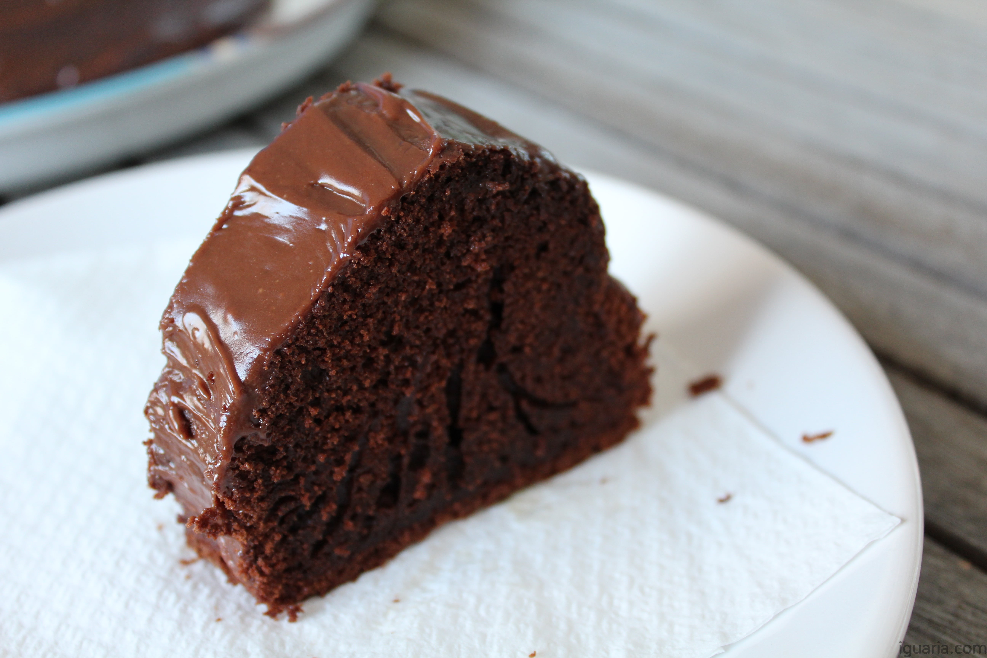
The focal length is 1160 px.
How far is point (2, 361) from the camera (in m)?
0.255
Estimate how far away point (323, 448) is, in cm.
20.9
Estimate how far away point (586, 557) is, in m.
0.214
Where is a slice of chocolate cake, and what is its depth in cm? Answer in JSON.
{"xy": [383, 342], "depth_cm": 20.8}
